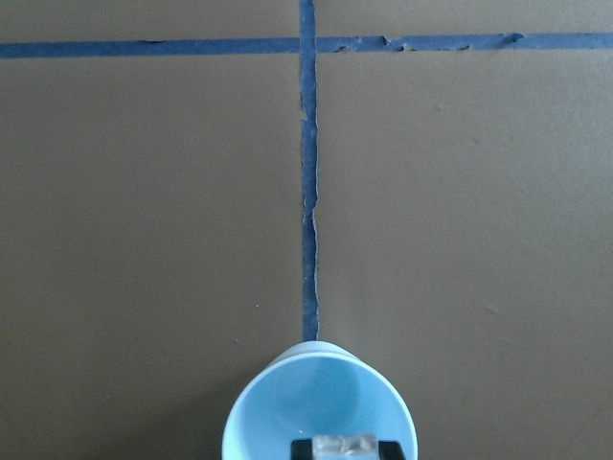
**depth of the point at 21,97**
10.7 inches.

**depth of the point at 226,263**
10.4 inches.

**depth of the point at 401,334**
10.3 inches.

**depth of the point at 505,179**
10.5 inches.

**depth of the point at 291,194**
10.5 inches.

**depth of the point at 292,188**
10.5 inches.

